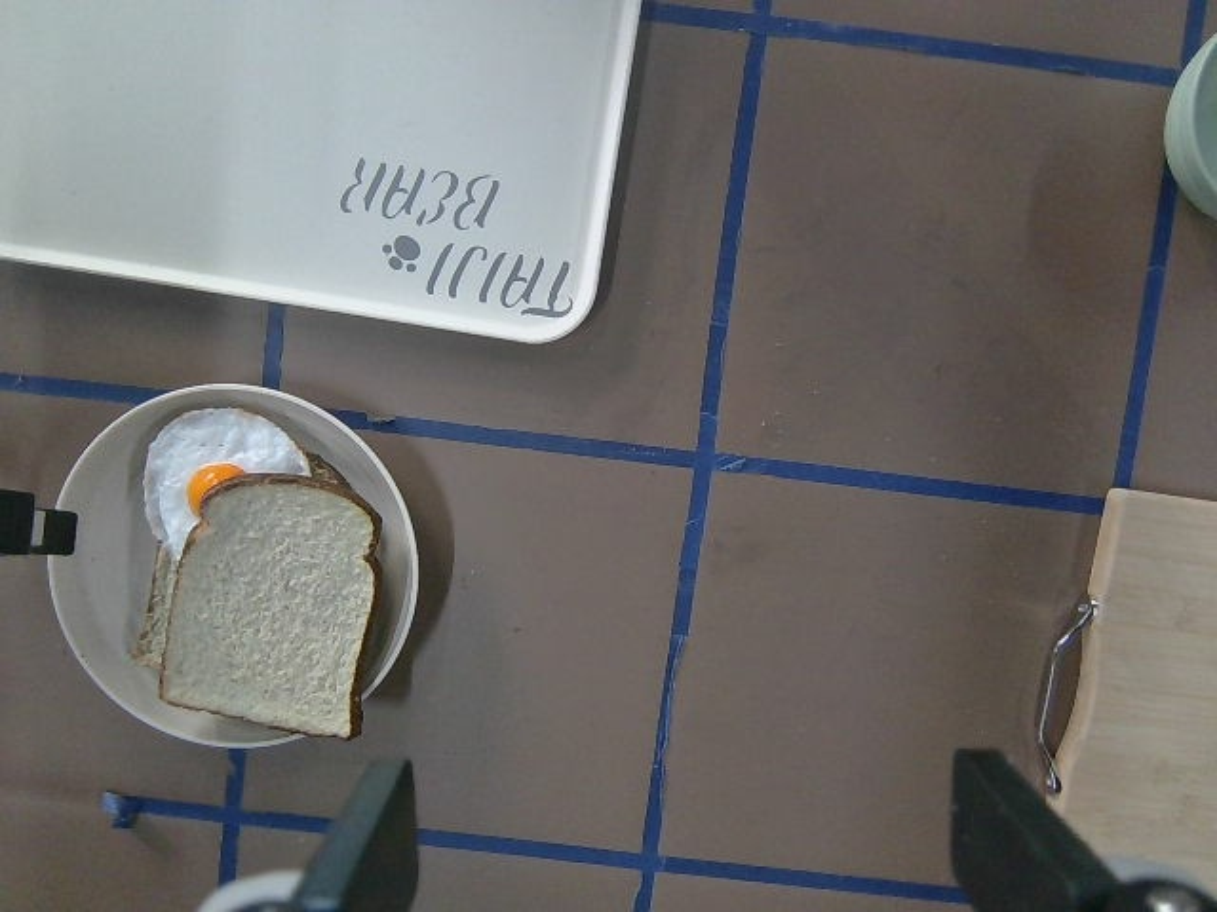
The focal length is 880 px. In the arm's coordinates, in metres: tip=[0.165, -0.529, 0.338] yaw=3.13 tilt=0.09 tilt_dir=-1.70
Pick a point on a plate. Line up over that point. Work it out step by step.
Plate: at (99, 584)
Going straight down, the gripper lands at: (631, 543)
Gap right in the image ≈ -0.294 m
Gap up in the image ≈ -0.013 m
Image right, in the arm's axes = (cos(yaw), sin(yaw)) = (cos(3.13), sin(3.13)) = (-1.000, 0.012)
Image up, in the arm's axes = (-sin(yaw), cos(yaw)) = (-0.012, -1.000)
Move = gap right × image right + gap up × image up = -0.294 × (-1.000, 0.012) + (-0.013) × (-0.012, -1.000) = (0.294, 0.009) m
Target = tip + move = (0.165, -0.529) + (0.294, 0.009) = (0.459, -0.520) m
Length of the move = √(0.294² + 0.009²) = 0.294 m
Lined up already (within 0.02 m)? 0.294 ≥ 0.02, so no
